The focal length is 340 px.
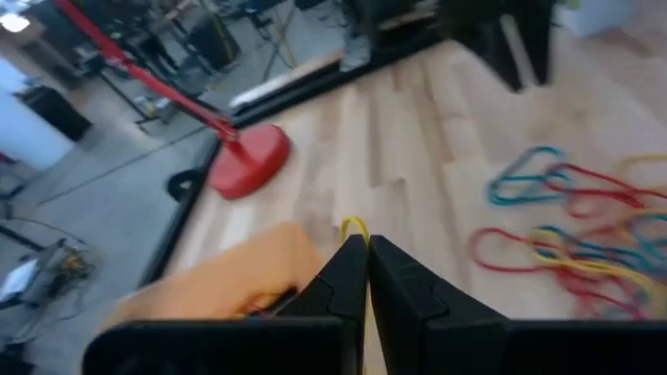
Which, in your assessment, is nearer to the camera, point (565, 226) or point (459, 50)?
point (565, 226)

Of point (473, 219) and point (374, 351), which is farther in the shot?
point (473, 219)

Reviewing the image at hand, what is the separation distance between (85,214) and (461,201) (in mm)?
3774

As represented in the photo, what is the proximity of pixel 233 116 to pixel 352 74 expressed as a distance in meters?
0.27

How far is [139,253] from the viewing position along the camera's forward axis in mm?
2247

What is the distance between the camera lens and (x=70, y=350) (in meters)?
1.90

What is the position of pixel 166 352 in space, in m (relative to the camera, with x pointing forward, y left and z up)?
(0.035, 0.018, -0.017)

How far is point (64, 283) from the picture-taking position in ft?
8.09

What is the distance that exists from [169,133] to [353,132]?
360.1cm

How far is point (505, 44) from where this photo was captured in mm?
217

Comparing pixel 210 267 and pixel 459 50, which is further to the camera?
pixel 459 50

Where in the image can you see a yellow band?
(352, 225)

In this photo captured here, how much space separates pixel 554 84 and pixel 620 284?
0.23 m

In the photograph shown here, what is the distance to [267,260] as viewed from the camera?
33.7 centimetres

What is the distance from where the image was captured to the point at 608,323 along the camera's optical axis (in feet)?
0.12

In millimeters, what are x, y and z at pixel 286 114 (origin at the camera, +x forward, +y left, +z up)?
(633, 94, 143)

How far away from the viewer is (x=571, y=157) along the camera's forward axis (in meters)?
0.29

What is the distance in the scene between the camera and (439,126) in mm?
404
